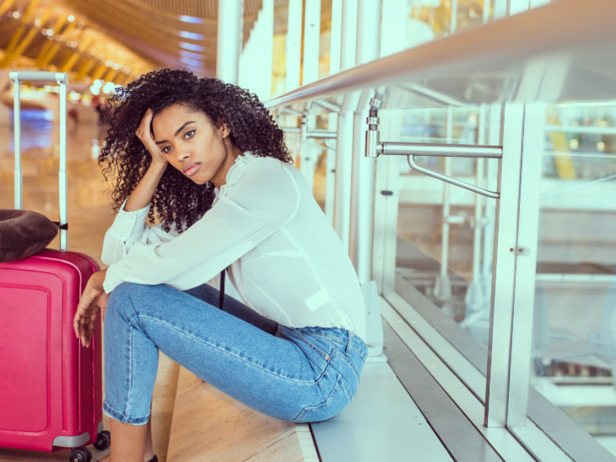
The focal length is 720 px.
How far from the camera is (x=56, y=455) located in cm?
216

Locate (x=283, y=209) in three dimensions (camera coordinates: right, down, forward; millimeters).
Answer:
(-57, -52, 1716)

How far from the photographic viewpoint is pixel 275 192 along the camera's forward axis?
67.6 inches

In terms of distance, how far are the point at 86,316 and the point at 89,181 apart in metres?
7.72

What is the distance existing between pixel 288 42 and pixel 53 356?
5.83 metres

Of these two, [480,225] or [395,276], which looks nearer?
[395,276]

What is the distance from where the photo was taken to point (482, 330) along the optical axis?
15.6 feet

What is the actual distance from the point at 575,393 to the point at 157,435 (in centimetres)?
502

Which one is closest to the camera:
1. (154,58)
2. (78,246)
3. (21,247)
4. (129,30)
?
(21,247)

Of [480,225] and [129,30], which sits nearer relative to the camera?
[480,225]

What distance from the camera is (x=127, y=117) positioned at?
2.04 metres

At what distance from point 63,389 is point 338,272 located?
2.80 ft

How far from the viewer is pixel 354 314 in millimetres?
1797

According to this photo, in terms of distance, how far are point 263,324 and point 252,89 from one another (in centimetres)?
924

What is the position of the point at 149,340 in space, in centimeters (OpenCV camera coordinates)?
(-37, 25, 170)

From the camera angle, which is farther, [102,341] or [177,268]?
[102,341]

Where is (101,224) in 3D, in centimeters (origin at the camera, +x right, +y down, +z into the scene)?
(-164, -5, 585)

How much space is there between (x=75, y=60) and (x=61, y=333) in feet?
242

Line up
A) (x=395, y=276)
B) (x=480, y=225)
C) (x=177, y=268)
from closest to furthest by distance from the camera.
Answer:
(x=177, y=268), (x=395, y=276), (x=480, y=225)

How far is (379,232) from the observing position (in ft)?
12.2

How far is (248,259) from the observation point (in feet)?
5.85

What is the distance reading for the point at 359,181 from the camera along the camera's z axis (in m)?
2.40

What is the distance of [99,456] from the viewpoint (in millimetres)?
2149
